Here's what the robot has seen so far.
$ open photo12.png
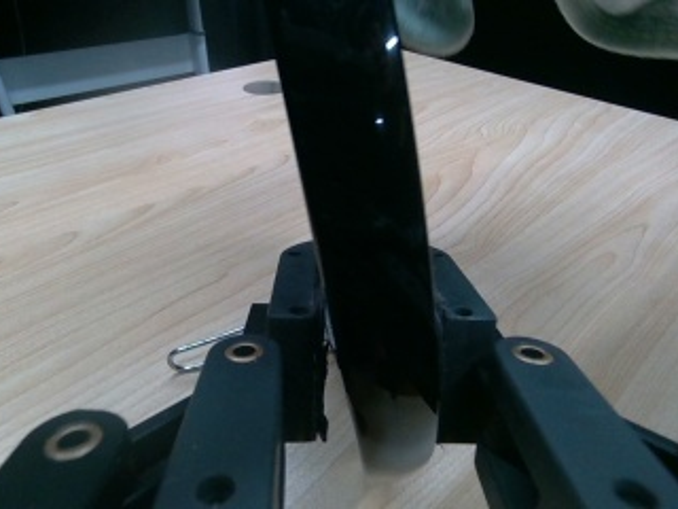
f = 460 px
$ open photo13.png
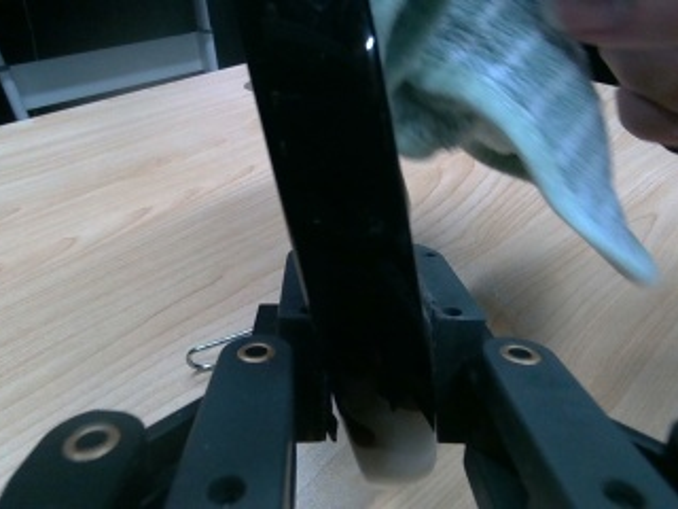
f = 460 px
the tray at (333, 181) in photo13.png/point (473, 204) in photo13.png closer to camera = tray at (333, 181) in photo13.png
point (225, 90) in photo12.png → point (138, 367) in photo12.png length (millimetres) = 375
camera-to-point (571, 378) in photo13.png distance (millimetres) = 69
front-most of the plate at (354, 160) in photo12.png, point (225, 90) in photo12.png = plate at (354, 160) in photo12.png
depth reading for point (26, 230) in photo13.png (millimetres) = 281
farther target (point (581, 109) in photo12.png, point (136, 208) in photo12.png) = point (581, 109) in photo12.png
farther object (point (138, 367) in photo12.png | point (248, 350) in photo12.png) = point (138, 367) in photo12.png
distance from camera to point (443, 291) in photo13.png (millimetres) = 91
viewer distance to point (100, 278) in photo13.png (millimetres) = 245
